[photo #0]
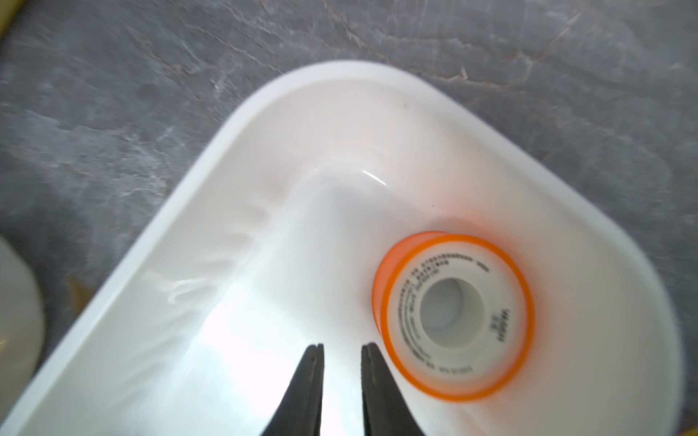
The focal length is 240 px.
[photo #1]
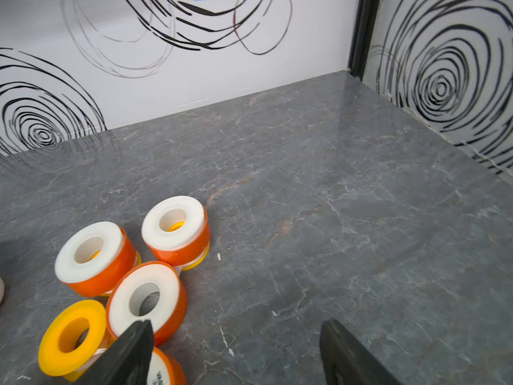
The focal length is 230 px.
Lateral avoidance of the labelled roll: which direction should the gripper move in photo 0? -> left
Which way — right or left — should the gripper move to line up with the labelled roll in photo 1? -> left
